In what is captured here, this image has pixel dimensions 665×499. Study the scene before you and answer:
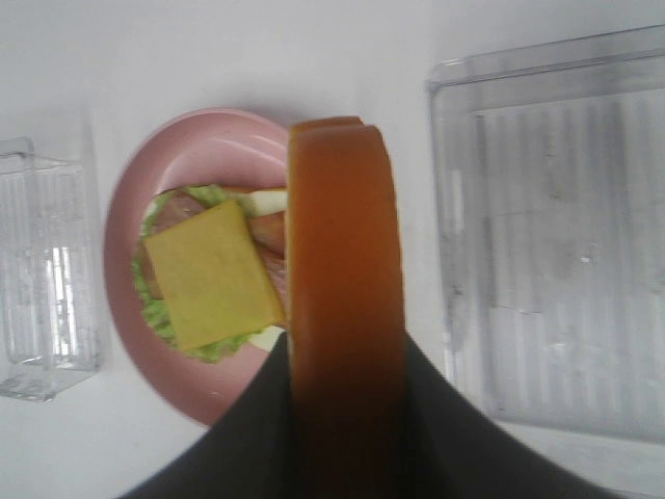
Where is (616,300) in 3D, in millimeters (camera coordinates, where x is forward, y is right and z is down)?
(264, 143, 35)

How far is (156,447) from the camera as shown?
0.402 m

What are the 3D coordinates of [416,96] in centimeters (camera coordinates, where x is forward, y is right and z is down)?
(30.3, 4.9, -7.8)

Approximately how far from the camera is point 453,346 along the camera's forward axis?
0.300m

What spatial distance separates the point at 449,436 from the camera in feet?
0.244

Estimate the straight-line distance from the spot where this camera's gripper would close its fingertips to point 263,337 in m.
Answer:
0.215

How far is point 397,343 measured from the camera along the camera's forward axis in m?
0.083

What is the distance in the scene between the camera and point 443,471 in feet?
0.213

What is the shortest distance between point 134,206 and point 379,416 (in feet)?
1.091

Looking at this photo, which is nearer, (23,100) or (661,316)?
(661,316)

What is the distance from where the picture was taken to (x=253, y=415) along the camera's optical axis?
0.082 metres

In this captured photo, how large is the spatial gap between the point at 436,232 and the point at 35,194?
0.295 meters

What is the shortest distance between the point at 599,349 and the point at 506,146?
0.116 m

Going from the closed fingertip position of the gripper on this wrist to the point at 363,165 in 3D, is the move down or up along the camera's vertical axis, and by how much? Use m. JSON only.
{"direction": "up", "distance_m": 0.042}

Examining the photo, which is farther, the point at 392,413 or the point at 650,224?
the point at 650,224

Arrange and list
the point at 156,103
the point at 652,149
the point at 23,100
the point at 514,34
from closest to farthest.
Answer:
the point at 652,149
the point at 514,34
the point at 156,103
the point at 23,100

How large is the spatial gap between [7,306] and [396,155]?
389mm

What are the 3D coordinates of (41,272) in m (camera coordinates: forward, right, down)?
(0.450, -0.250, 0.036)

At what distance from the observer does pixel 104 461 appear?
42.9 centimetres

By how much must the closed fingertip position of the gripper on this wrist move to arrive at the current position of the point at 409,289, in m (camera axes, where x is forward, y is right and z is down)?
(0.190, 0.046, 0.004)

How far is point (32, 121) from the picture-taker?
44.6 centimetres

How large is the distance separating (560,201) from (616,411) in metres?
0.110

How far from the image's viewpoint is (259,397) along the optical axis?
0.087 metres

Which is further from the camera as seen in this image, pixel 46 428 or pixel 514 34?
pixel 46 428

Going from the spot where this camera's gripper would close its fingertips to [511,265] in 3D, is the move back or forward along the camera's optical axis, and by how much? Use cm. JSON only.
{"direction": "forward", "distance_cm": 16.4}

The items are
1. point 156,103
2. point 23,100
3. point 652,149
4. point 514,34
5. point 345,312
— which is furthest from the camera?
point 23,100
